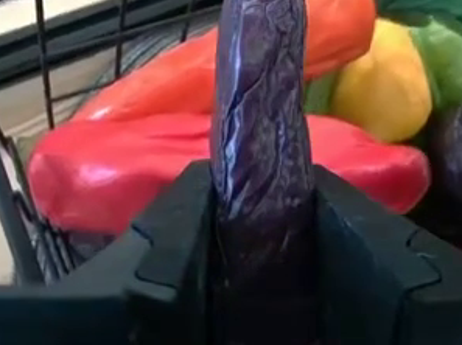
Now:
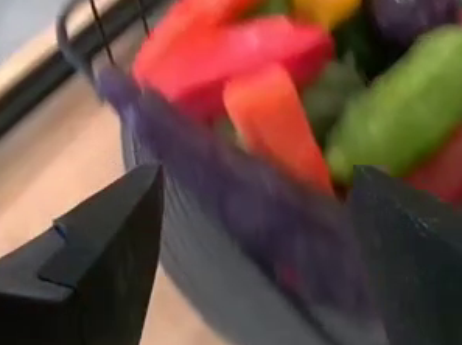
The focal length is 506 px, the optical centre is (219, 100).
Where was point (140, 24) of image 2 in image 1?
[111, 56]
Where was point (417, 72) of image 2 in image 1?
out of view
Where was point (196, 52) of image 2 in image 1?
[182, 138]
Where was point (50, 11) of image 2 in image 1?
out of view
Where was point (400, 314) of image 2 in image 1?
on the gripper
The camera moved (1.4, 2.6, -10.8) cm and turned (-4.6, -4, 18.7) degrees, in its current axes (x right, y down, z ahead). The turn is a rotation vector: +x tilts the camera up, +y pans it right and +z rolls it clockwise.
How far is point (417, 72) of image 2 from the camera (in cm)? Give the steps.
In image 1: out of view, so can't triangulate
Depth ~ 27.1 cm
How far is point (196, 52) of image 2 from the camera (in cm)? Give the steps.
In image 1: (182, 138)
Lens distortion: small
Without the rotation = (182, 138) rotated by (4.6, 4, -18.7) degrees = (224, 102)
Disparity in y = 102 - 52 = 50 px
Pixels from centre = 102 - 100 = 2 px
Depth = (focal length * move down - pixels from centre * move ahead) / disparity = (506 * 2.6 - 2 * (-10.8)) / 50 = (1315.6 - (-21.6)) / 50 = 1337.2 / 50 = 26.7 cm
